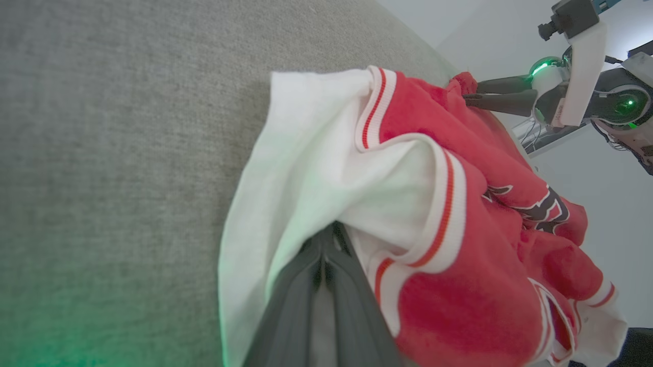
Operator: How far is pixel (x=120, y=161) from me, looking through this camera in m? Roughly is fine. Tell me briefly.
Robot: Looks like 0.07 meters.
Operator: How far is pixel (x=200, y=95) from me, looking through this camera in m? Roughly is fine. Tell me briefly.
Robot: Looks like 0.09 meters.
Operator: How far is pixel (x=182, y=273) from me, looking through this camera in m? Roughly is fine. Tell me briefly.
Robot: Looks like 0.07 meters.
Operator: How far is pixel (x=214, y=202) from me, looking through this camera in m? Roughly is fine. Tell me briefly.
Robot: Looks like 0.08 meters.
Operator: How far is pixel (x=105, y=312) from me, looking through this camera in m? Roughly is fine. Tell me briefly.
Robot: Looks like 0.06 meters.
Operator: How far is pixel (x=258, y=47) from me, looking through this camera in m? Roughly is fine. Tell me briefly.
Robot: Looks like 0.11 meters.
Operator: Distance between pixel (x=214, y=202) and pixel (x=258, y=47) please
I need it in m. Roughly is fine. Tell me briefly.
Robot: Roughly 0.07 meters.
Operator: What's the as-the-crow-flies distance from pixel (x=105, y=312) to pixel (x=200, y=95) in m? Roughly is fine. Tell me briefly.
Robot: They're about 0.07 meters apart.
